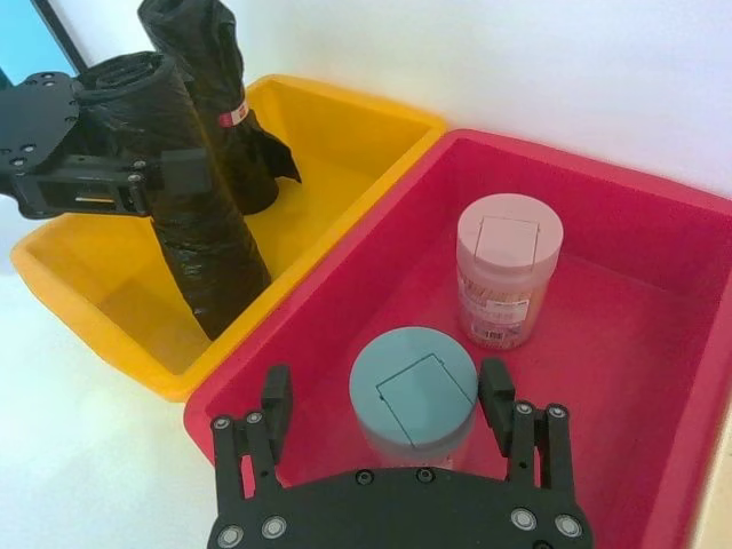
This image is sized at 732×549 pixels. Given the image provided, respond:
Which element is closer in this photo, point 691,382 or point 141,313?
point 691,382

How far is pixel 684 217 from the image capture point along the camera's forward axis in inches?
9.34

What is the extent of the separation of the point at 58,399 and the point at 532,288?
0.973 ft

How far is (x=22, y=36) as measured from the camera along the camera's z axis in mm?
695

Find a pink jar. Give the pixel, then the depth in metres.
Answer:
(507,269), 0.205 metres

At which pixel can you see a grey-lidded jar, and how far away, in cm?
(411,394), 16.9 cm

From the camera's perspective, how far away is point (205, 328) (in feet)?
0.923

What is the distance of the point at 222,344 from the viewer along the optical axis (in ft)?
0.688

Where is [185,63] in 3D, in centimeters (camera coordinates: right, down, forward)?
(-10.9, -12.7, 26.7)

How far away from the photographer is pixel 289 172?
37.4cm

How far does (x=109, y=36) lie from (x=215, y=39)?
1.407 ft

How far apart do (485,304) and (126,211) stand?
174 mm

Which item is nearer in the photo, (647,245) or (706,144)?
(706,144)

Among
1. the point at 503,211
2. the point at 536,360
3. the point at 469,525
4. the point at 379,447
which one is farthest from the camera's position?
the point at 536,360

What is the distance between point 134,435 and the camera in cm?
26.5

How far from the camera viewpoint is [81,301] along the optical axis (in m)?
0.237

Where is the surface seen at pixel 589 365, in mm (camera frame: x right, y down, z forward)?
(124, 51, 251)

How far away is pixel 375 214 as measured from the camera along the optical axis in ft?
0.836

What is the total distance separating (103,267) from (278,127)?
0.186 m
